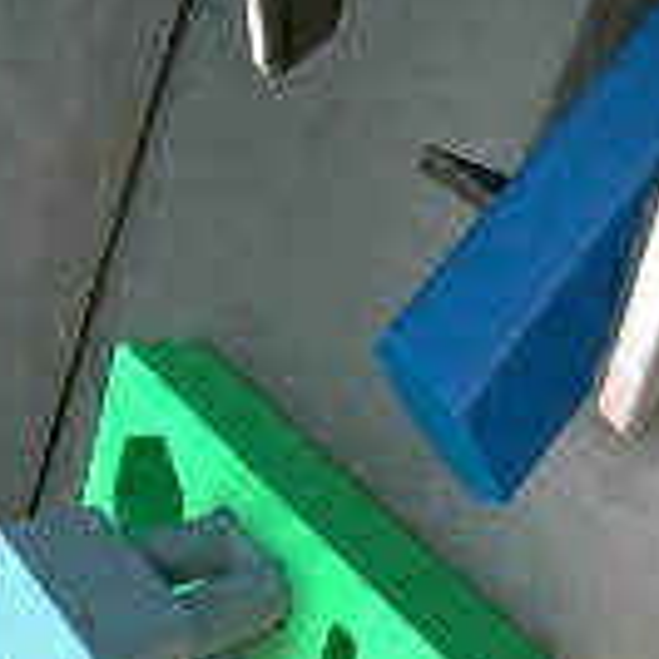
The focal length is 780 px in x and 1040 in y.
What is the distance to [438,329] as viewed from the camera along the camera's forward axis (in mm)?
190

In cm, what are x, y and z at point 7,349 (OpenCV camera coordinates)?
(-19.1, 0.9, 48.0)

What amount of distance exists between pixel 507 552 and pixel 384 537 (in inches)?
2.08

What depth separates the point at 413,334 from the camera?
0.629ft

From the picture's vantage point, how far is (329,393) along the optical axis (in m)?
0.372

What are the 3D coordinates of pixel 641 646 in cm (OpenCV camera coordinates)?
(11.7, 8.9, 28.0)

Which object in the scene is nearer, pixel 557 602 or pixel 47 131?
pixel 557 602

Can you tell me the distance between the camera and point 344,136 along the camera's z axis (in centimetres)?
36.7

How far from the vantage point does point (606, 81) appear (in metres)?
0.207

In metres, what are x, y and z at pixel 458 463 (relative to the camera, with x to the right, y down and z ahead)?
(0.035, 0.027, 0.209)

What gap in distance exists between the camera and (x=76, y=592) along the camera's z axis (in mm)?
257

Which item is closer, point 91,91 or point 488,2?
point 488,2

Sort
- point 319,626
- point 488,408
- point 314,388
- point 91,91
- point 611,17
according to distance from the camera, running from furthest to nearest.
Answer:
point 91,91
point 314,388
point 319,626
point 611,17
point 488,408

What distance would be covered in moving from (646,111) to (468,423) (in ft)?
0.265

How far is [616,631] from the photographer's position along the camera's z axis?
11.28 inches

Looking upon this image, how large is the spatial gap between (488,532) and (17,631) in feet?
0.586

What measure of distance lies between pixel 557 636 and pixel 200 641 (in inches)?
5.44

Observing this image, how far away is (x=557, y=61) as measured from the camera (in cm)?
30.1

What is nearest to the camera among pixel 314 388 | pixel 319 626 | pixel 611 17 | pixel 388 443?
pixel 611 17

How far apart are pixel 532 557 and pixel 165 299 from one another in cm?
23.4

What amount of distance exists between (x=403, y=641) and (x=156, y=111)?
0.271m

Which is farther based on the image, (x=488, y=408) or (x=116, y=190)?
(x=116, y=190)

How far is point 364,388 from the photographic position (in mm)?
359
